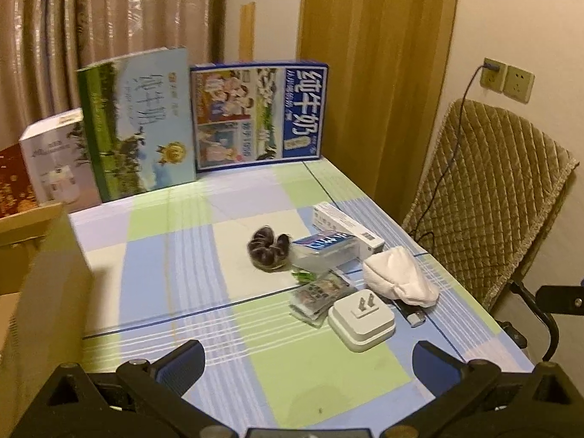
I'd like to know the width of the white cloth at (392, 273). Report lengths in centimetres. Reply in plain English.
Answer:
The white cloth at (392, 273) measures 8.0 centimetres across.
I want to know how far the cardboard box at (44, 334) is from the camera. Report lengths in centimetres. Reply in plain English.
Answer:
Relative to the camera, the cardboard box at (44, 334) sits at a depth of 21.7 centimetres.
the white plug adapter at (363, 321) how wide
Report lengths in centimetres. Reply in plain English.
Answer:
The white plug adapter at (363, 321) measures 6.6 centimetres across.
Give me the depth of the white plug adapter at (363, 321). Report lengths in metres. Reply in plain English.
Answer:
The white plug adapter at (363, 321) lies at roughly 0.344 metres from the camera.
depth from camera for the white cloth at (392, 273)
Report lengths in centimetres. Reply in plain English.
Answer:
The white cloth at (392, 273) appears at a camera distance of 38.2 centimetres.
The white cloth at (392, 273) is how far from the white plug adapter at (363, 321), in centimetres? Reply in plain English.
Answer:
Going straight from the white plug adapter at (363, 321) to the white cloth at (392, 273) covers 7.6 centimetres.
